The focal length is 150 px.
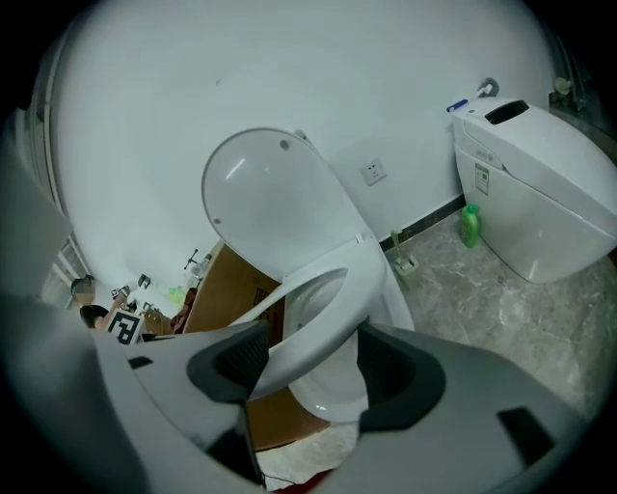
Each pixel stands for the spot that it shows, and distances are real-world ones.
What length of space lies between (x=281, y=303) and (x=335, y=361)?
321mm

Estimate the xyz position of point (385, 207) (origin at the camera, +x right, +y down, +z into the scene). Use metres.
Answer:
(0.338, -0.187, 0.605)

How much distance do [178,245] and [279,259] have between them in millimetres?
762

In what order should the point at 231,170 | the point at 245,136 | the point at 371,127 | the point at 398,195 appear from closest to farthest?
the point at 245,136 < the point at 231,170 < the point at 371,127 < the point at 398,195

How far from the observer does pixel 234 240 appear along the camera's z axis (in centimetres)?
40.8

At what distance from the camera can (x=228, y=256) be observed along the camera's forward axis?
0.510 m

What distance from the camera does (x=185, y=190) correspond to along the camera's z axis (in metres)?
0.506

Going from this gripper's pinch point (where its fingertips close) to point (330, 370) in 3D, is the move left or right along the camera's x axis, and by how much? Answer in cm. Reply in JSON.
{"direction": "right", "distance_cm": 6.5}

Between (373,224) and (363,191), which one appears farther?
(373,224)

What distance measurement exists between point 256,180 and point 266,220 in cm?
10.2

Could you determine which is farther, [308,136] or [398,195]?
[398,195]

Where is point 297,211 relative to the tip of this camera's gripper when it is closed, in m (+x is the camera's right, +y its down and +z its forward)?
(-0.025, -0.144, 0.241)

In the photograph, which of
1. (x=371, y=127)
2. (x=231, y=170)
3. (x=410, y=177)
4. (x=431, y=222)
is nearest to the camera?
(x=231, y=170)

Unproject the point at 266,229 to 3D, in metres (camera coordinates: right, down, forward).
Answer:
(-0.118, -0.054, 0.381)

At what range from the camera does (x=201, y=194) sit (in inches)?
12.59

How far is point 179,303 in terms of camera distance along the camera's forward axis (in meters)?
0.575

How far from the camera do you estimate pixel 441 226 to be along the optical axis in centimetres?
62.3

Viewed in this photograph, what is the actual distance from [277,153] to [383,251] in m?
0.737

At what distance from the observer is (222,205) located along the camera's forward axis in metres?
0.341

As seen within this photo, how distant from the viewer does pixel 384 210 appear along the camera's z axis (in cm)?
61.4

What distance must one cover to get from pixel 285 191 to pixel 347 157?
31.3 centimetres

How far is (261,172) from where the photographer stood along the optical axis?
28.9 cm

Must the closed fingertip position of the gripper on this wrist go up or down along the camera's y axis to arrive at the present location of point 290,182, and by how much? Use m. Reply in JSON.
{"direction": "up", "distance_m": 0.200}

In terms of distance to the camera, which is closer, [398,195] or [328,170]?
[328,170]

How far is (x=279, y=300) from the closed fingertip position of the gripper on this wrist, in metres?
0.537

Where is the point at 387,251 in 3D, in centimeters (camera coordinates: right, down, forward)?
(43.7, 1.2, 77.5)

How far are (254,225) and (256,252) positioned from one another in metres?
0.096
